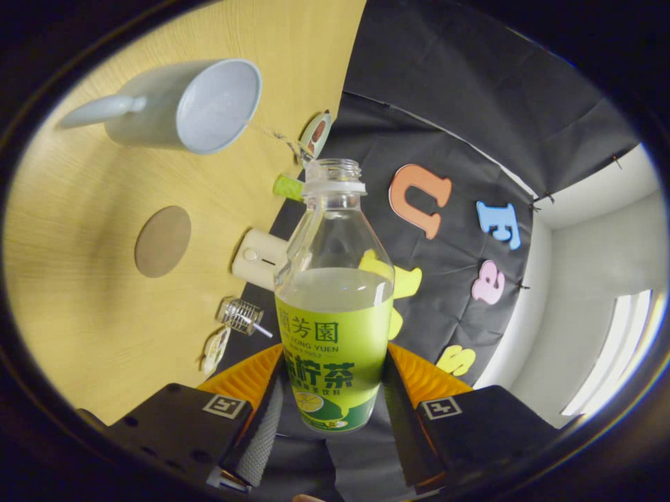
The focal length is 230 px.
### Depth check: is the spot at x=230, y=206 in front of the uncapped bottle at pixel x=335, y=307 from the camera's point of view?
Nope

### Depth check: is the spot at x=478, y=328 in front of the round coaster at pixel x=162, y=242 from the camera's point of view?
Nope

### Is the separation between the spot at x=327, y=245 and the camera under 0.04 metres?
Nope

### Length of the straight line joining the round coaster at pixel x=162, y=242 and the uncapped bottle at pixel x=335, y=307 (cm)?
Estimated: 29.5 centimetres.

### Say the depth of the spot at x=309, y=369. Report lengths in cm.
It's 9.4 centimetres away.

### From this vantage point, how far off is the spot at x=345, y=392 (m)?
Estimated at 0.095 metres.

